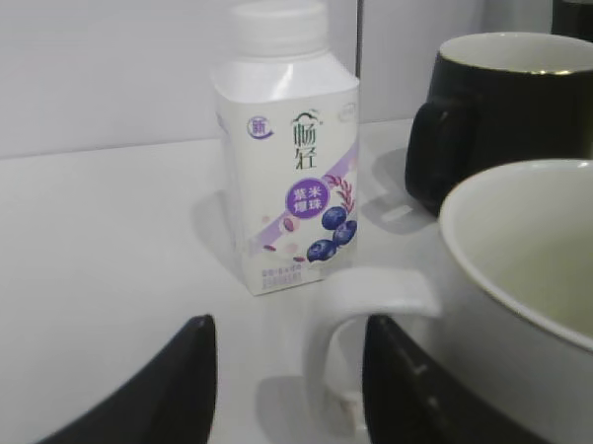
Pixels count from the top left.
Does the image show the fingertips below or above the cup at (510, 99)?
In the image, the fingertips are below the cup at (510, 99).
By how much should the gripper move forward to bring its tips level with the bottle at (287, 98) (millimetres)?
88 mm.
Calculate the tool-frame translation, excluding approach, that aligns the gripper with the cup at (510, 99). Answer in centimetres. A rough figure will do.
Shift 10 cm to the right and 4 cm up.
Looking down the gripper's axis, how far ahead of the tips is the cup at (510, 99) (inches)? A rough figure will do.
5 in more.
